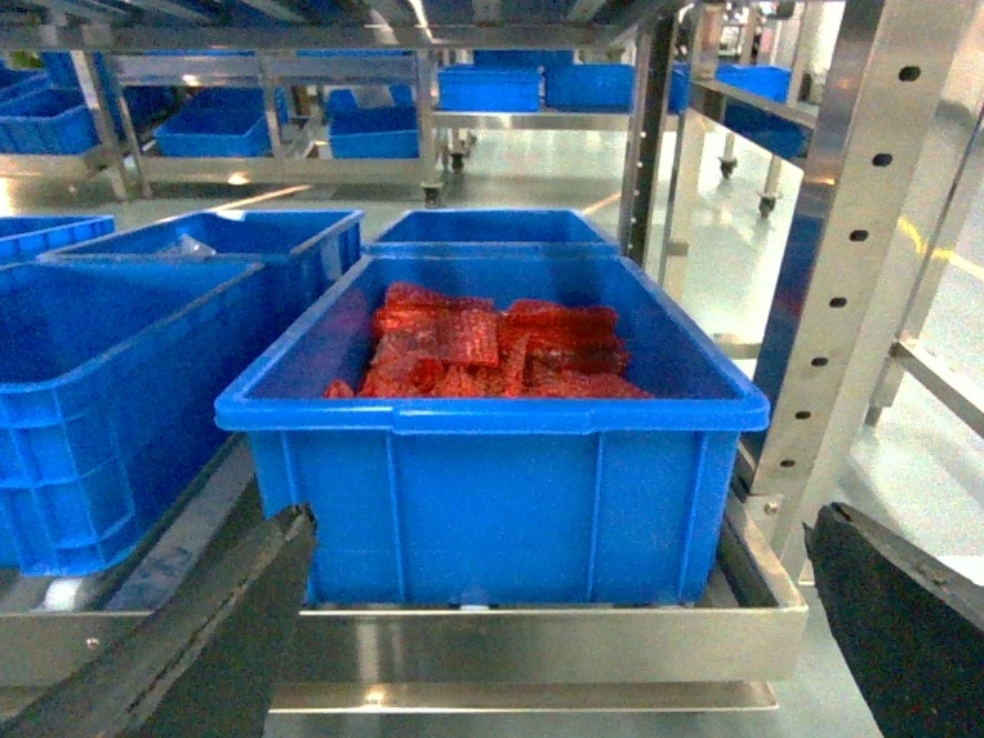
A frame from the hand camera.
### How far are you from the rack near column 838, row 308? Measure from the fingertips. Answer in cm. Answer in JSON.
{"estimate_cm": 41.7}

